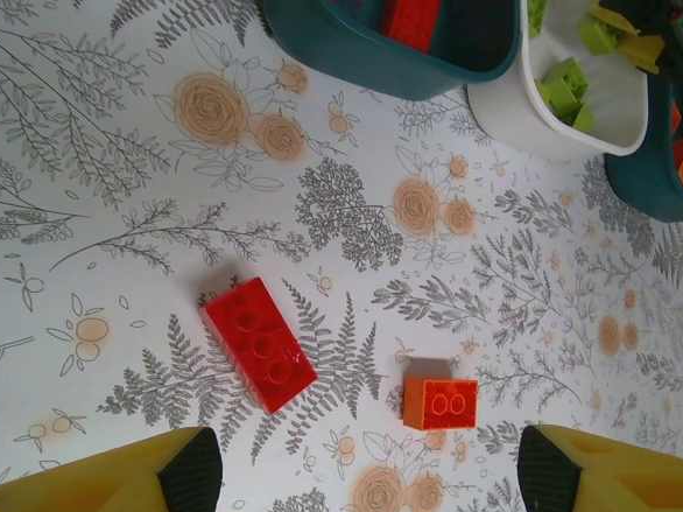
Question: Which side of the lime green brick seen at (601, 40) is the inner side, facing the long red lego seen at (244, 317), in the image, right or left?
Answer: left

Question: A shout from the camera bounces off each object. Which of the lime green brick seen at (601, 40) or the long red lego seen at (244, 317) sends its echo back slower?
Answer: the lime green brick

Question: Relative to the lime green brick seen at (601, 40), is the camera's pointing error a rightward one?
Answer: no

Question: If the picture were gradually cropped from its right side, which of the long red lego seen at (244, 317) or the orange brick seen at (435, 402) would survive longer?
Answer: the long red lego

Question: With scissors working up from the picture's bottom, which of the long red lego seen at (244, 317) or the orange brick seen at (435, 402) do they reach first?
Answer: the orange brick

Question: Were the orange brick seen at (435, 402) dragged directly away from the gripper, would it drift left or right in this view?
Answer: right

